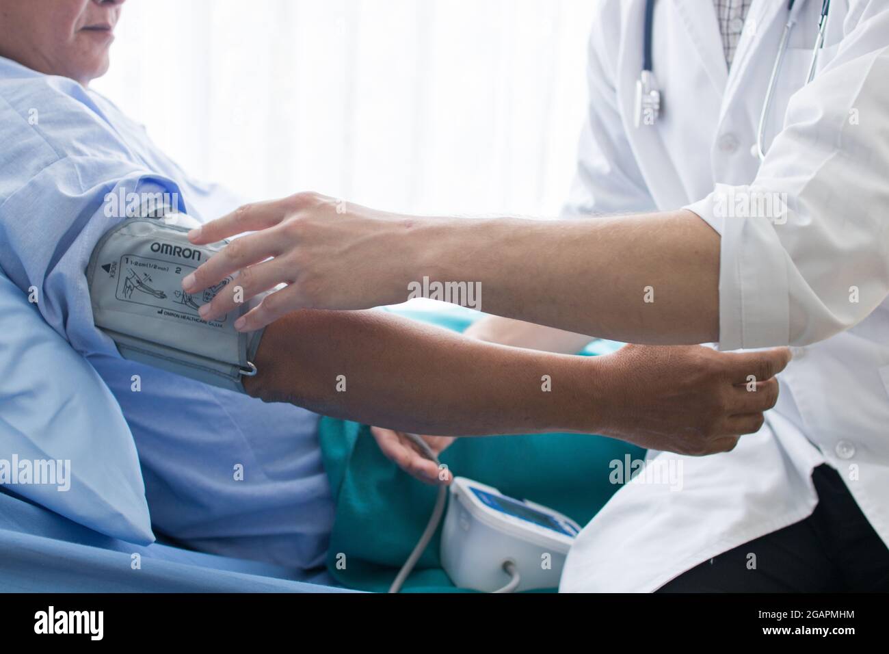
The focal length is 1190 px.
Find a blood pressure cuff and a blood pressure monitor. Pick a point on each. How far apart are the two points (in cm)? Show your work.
Blood pressure cuff: at (165, 305), depth: about 96.2 cm
Blood pressure monitor: at (501, 539), depth: about 107.4 cm
Difference across the image: about 34.8 cm
Depth difference = 107.4 - 96.2 = 11.2 cm
Distance = sqrt(difference across the image^2 + depth difference^2) = sqrt(34.8^2 + 11.2^2) = 36.6 cm
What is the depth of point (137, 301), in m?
0.96
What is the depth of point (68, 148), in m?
0.98
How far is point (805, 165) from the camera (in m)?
0.89
